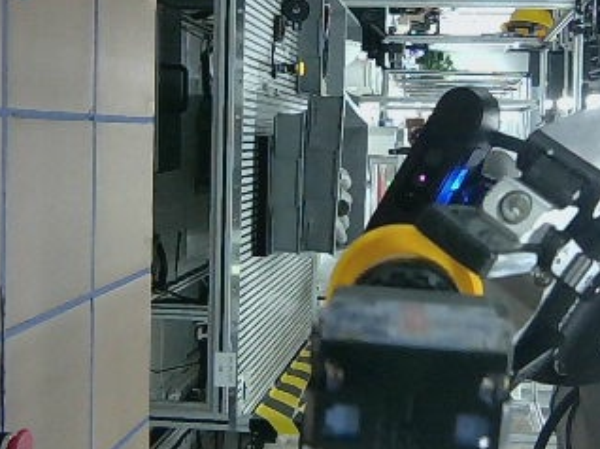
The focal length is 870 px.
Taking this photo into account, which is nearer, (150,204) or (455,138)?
(455,138)

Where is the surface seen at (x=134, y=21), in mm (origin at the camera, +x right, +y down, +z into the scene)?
(-244, -302, 1307)

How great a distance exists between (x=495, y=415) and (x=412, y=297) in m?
0.047

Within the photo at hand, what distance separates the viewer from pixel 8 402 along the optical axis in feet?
3.279

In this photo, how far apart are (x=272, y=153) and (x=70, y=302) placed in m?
1.200

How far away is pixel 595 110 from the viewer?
36.8cm

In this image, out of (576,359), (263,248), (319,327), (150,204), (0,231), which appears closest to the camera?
(319,327)

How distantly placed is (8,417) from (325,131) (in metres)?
1.420

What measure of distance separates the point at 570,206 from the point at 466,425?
0.316 ft

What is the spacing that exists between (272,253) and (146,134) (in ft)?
3.186

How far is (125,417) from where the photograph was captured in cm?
135.8

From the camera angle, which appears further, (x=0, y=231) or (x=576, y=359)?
(x=0, y=231)

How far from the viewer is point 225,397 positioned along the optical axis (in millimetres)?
2125

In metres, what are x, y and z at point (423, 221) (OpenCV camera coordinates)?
(0.045, -0.001, 0.319)

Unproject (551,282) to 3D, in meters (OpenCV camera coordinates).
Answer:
(0.102, 0.023, 0.350)

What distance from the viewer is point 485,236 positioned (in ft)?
1.023

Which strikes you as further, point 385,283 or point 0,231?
point 0,231

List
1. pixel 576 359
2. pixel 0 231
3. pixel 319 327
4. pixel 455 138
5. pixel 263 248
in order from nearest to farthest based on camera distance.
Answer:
pixel 319 327, pixel 455 138, pixel 576 359, pixel 0 231, pixel 263 248

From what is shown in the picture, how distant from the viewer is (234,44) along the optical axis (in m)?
2.076

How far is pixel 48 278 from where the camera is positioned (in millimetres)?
1074

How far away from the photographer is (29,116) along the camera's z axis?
3.309 ft

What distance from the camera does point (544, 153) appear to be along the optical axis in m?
0.324

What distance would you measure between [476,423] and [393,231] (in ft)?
0.247
